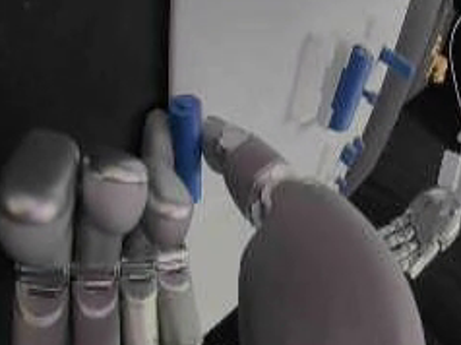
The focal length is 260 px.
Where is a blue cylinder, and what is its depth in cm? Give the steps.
Position in the image: (347, 95)
Opposite edges: (336, 131), (363, 48)
Size in pixels = sqrt((363 - 336)^2 + (131 - 48)^2) = 87 px
Real size ≈ 6.4 cm
Distance from the camera = focal length * real size / size in pixels = 260 * 6.4 / 87 = 19.1 cm
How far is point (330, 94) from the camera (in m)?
0.23
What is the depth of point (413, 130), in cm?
200.3
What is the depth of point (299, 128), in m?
0.23
